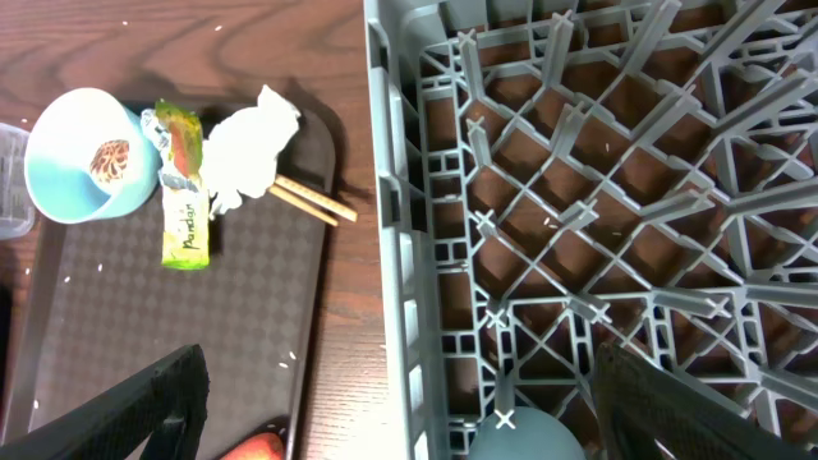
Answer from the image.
> In the wrist camera image, what side-to-side and up-down translation aligns the tool tip with the light-blue cup seen at x=86, y=120?
left: 29.9 centimetres / up: 0.3 centimetres
> How far is the light-blue cup seen at x=86, y=120 from me, looking through this camera?
38.2 centimetres
